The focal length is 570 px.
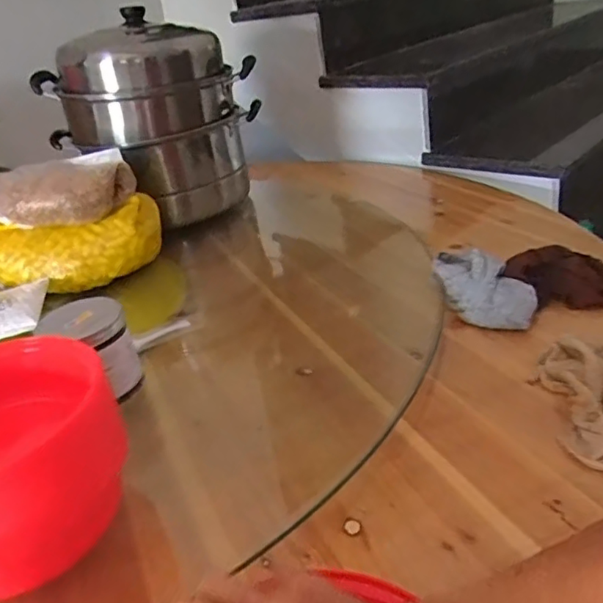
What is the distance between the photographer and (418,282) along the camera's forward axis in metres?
0.744

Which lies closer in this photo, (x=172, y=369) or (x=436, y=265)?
(x=172, y=369)

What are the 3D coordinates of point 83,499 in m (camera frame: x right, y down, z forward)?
(-0.157, 0.143, 0.420)

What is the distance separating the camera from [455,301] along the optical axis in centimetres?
67.7

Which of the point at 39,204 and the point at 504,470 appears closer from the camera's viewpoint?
the point at 504,470

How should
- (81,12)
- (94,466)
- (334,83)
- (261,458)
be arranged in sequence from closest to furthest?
(94,466), (261,458), (334,83), (81,12)

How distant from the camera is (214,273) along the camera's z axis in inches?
41.15

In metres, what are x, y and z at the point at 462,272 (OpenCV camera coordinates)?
(0.195, -0.035, 0.682)

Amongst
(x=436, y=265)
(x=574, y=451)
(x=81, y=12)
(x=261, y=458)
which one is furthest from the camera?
(x=81, y=12)

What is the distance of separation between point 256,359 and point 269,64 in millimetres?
910

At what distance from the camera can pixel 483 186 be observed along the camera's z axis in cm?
101.5

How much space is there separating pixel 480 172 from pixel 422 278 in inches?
16.92

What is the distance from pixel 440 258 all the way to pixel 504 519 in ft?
1.224

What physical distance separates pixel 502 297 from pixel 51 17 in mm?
1530

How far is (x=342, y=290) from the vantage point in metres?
0.768

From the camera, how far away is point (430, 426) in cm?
52.8

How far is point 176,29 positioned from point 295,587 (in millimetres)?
928

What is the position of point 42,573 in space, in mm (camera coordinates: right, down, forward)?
(-180, 189, 407)

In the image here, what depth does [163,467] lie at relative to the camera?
1.761ft

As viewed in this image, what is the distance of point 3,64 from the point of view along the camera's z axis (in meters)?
1.629

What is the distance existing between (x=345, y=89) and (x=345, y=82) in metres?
0.017

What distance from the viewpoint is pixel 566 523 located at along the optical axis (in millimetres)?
418

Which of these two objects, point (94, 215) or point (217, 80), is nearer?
point (94, 215)
